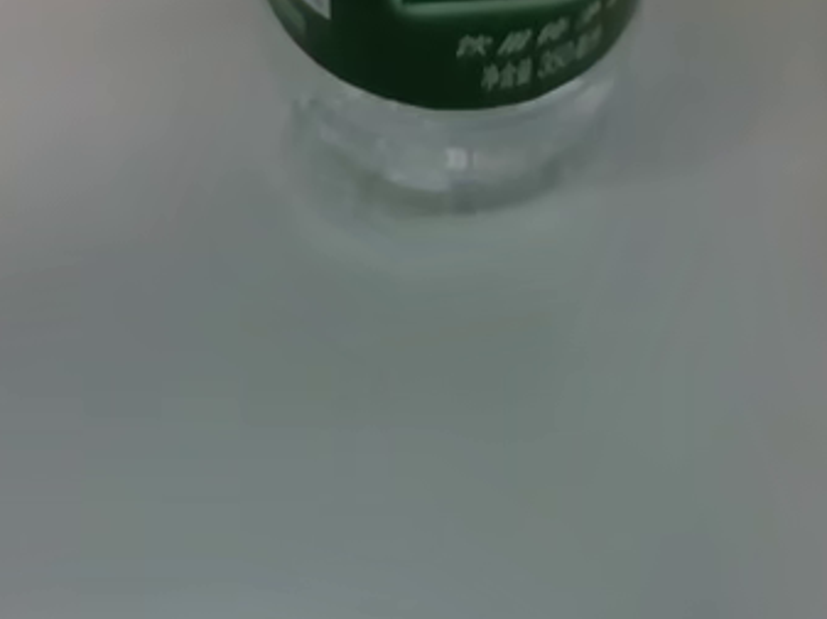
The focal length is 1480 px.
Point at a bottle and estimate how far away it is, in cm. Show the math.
Location: (450, 45)
Edge pixels: (280, 56), (619, 56)
Size in pixels = 619 - 280 = 339 px
Real size ≈ 5.1 cm
Depth = focal length × real size / size in pixels = 1480 × 5.1 / 339 = 22.3 cm
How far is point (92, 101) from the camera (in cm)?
24.9
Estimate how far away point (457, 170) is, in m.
0.235
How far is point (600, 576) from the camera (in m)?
0.222
